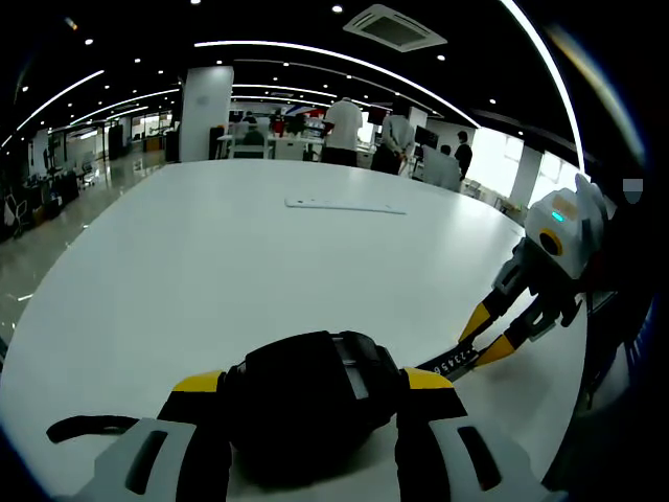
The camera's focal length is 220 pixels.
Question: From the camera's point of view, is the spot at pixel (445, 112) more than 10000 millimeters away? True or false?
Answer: False.

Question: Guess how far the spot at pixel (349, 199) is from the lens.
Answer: 524 millimeters.

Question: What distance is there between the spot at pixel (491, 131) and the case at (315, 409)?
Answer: 6877 millimeters.

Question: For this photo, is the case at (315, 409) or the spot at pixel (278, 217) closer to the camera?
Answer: The case at (315, 409).

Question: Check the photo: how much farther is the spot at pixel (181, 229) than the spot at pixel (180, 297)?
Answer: 103 millimeters.

